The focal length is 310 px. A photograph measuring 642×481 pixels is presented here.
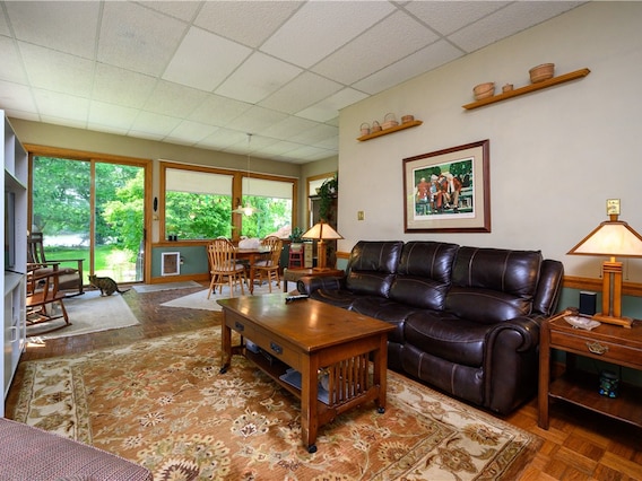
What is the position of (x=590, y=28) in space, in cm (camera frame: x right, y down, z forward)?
(194, -153, 229)

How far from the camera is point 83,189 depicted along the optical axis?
5.44 metres

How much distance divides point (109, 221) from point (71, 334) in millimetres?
3129

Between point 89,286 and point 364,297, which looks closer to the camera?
point 364,297

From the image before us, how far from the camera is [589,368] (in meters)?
2.28

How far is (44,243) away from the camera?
513 cm

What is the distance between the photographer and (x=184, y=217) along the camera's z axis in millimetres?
6418

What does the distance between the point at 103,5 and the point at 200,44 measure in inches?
28.9

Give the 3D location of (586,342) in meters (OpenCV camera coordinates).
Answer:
(1.38, 0.53, 1.66)

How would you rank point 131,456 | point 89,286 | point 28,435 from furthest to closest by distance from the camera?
point 89,286 > point 131,456 > point 28,435

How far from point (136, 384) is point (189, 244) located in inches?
180

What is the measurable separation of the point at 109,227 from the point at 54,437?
5.63 metres

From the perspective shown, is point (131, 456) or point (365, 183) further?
point (365, 183)

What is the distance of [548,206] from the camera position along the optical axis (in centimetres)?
250

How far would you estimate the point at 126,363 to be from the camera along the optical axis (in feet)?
8.37

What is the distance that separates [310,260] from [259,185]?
2.24 meters

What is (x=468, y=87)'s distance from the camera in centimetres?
300

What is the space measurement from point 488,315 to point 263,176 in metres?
6.15

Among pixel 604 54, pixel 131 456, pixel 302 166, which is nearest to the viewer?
pixel 131 456

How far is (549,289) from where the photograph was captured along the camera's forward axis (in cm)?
217

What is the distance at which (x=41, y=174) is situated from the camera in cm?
511

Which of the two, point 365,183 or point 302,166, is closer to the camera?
point 365,183

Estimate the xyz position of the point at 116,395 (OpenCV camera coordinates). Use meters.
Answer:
(-1.35, 1.03, 2.06)
